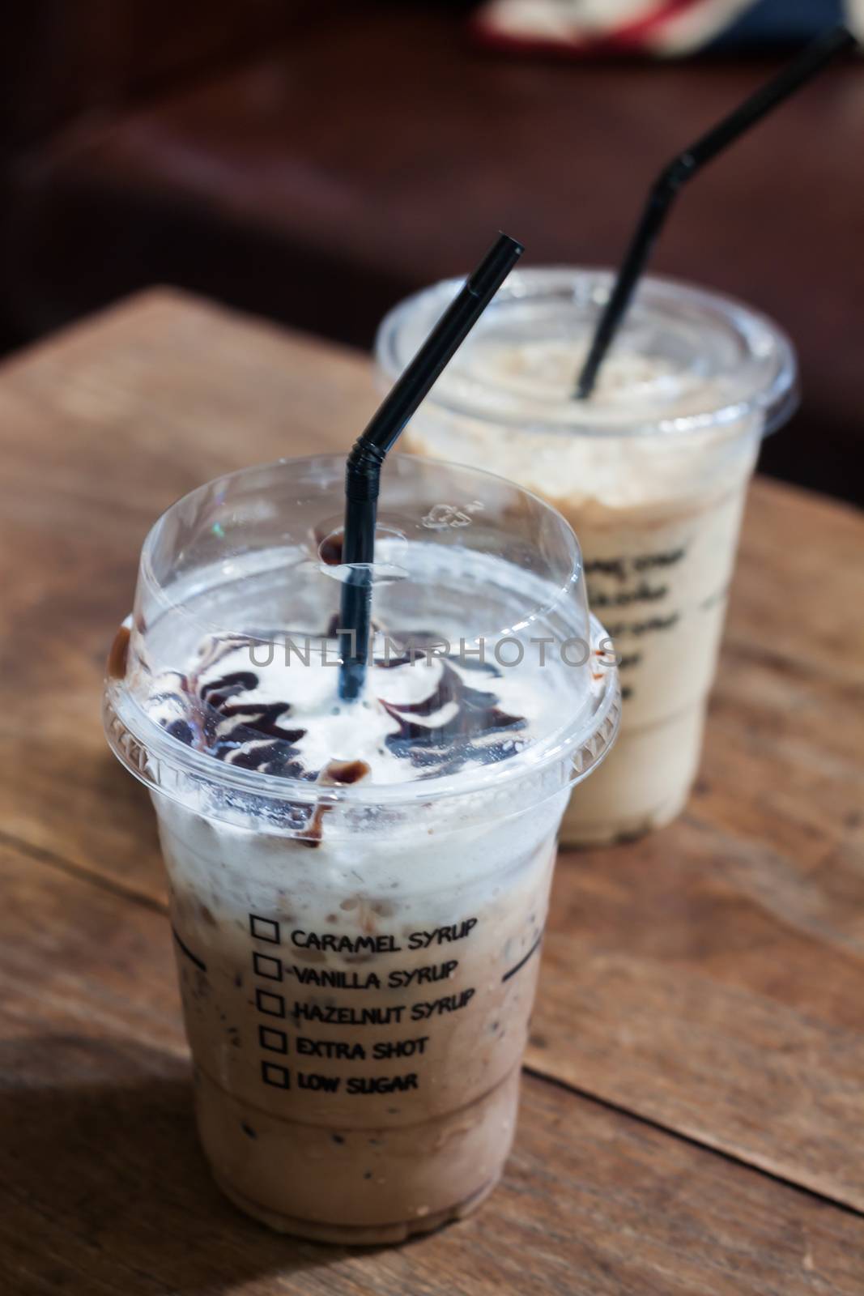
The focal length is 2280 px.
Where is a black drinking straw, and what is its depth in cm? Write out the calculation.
Location: (386, 437)
Opposite edges: (339, 693), (499, 235)
Size in the image = √((499 − 339)² + (693 − 235)²) = 485 px
Real size ≈ 9.5 cm
Distance = focal length × real size / size in the image = 2280 × 9.5 / 485 = 44.7 cm
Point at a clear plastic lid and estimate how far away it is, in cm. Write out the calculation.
Location: (432, 645)
Opposite edges: (112, 654), (606, 641)
Size in the image = √((606 − 112)² + (654 − 641)²) = 494 px
Real size ≈ 10.1 cm
Distance = focal length × real size / size in the image = 2280 × 10.1 / 494 = 46.6 cm
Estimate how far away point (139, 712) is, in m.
0.456
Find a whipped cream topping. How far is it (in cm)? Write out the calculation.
Location: (334, 731)
Opposite edges: (148, 704), (544, 719)
Size in the image = √((544 − 148)² + (719 − 704)²) = 396 px
Real size ≈ 8.0 cm
Distance = focal length × real size / size in the image = 2280 × 8.0 / 396 = 46.1 cm
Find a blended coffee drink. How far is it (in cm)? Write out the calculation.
Location: (358, 824)
Opposite edges: (338, 462), (351, 1239)
Size in the image = √((351 − 338)² + (1239 − 462)²) = 777 px
Real size ≈ 15.8 cm
Distance = focal length × real size / size in the image = 2280 × 15.8 / 777 = 46.4 cm
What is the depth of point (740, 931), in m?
0.583
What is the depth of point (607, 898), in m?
0.596
